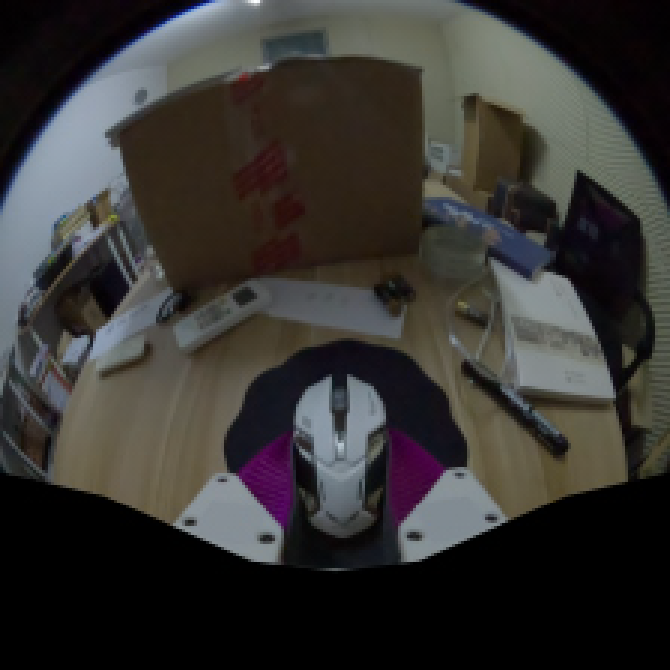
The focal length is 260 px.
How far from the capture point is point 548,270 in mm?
342

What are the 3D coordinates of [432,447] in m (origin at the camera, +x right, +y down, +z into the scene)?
(0.078, 0.091, 0.187)

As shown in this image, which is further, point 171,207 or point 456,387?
point 171,207

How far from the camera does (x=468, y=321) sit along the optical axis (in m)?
0.283

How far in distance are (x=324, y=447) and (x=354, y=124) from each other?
327mm

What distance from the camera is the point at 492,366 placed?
0.235 meters

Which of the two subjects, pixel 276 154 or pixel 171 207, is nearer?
pixel 276 154

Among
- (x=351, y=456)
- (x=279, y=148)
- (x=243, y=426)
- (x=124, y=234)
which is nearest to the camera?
(x=351, y=456)

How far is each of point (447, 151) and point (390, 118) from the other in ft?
8.717

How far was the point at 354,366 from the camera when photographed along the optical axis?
0.251 meters

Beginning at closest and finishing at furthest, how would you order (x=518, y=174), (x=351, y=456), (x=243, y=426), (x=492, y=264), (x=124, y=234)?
(x=351, y=456) < (x=243, y=426) < (x=492, y=264) < (x=518, y=174) < (x=124, y=234)

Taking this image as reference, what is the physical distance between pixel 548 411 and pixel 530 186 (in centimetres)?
174.1

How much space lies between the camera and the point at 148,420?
22.1 cm

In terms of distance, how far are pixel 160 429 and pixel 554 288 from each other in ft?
1.825

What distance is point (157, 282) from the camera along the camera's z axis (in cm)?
42.9

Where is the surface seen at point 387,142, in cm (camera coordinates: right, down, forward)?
(6.4, -23.9, 25.5)

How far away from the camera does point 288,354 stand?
0.890ft

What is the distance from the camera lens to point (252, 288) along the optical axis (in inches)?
13.05

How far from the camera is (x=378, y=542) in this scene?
0.452ft

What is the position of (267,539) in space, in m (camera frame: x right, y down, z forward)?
(-0.022, 0.066, 0.062)

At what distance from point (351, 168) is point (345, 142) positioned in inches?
1.50

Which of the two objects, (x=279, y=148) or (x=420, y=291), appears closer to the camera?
(x=279, y=148)

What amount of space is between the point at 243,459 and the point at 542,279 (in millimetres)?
460
